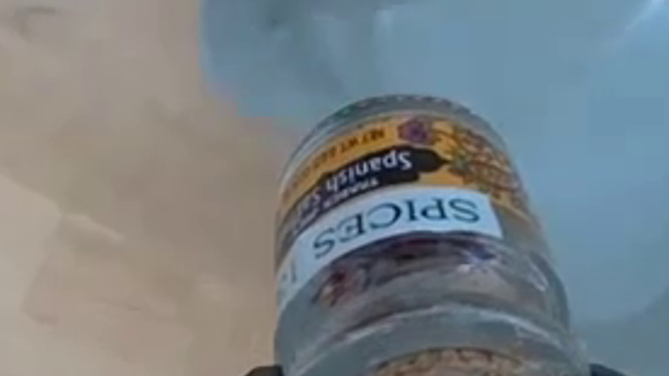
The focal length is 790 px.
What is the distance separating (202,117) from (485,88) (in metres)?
0.090

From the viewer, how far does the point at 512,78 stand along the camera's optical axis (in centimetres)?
24.5

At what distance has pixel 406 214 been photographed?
9.7 cm

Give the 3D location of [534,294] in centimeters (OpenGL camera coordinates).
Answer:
(2.4, -1.3, -9.1)

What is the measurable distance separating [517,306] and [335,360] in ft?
0.070

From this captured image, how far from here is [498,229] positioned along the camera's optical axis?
9.7 centimetres

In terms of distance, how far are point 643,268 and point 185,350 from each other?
167mm

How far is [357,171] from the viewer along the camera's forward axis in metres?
0.107

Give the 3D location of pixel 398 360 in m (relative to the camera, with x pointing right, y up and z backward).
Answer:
(0.007, -0.019, -0.083)

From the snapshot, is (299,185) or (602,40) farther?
(602,40)

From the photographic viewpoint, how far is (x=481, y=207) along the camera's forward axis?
0.099 metres

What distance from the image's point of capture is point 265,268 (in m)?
0.274

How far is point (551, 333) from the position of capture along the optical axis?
8.7cm

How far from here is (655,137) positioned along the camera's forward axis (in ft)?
0.816

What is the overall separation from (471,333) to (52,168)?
20.9 centimetres

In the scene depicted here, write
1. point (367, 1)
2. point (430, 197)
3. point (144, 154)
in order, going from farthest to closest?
point (144, 154), point (367, 1), point (430, 197)

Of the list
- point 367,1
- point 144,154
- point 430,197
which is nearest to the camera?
point 430,197

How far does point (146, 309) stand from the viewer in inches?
11.06

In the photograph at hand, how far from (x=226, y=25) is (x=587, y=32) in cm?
12.2

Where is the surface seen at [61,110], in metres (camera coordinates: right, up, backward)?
(-0.086, 0.024, -0.253)

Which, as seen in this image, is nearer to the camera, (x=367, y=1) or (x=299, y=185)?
(x=299, y=185)

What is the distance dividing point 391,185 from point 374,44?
14.7 cm
